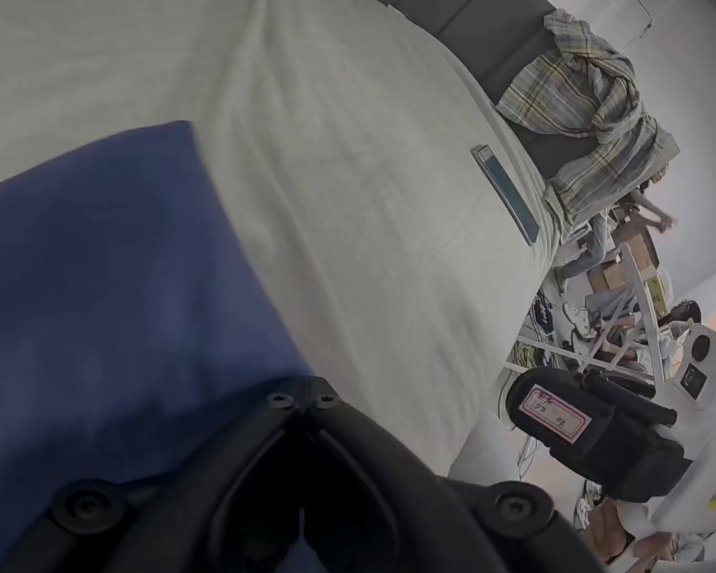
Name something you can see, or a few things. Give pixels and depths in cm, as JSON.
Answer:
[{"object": "shirt", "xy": [31, 304], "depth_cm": 7.1}]

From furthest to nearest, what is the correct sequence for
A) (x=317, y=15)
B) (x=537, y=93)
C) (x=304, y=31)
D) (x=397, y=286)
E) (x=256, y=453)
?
(x=537, y=93) → (x=317, y=15) → (x=304, y=31) → (x=397, y=286) → (x=256, y=453)

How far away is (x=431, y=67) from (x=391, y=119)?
11.36 inches

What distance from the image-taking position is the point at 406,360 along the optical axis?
0.602ft

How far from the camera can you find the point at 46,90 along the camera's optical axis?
8.3 cm

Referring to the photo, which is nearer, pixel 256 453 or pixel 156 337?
pixel 256 453

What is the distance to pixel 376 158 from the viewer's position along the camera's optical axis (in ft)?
0.789

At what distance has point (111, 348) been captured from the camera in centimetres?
8.9

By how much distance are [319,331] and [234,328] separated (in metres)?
0.044

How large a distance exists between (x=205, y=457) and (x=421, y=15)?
2.784ft

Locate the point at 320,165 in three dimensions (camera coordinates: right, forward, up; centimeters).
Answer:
(-2.4, 19.6, 8.1)

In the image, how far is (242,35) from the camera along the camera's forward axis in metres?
0.193

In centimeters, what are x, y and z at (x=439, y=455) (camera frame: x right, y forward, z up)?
(5.6, 17.9, -10.8)

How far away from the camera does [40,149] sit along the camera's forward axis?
81 millimetres

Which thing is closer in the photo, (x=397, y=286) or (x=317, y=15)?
(x=397, y=286)

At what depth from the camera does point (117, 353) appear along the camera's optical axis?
9.0 centimetres

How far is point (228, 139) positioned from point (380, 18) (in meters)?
0.533

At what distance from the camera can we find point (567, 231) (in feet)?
1.783
